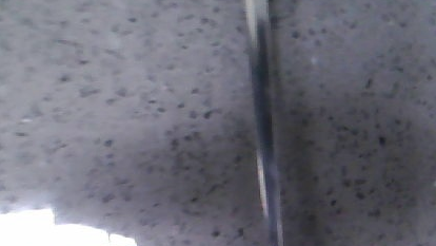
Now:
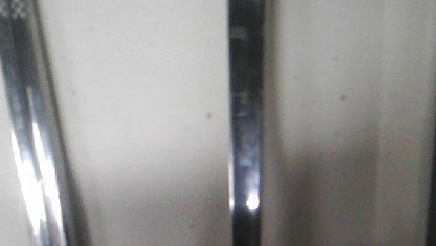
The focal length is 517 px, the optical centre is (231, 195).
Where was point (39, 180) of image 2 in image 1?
out of view
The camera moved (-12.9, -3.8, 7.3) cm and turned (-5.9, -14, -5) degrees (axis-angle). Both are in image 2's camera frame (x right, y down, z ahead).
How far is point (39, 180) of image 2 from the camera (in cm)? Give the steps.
In image 1: out of view, so can't triangulate
Depth ≈ 12.4 cm
